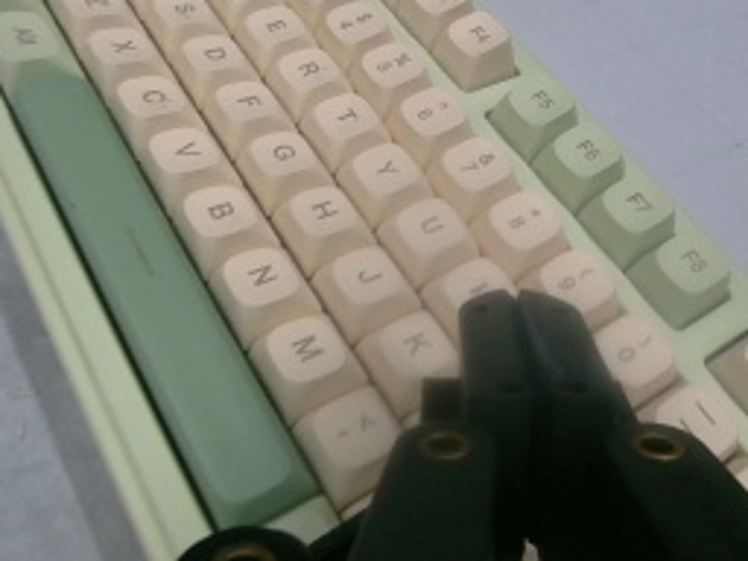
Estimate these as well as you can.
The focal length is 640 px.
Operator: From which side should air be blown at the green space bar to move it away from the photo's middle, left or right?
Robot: right
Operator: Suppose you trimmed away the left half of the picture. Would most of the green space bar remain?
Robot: no
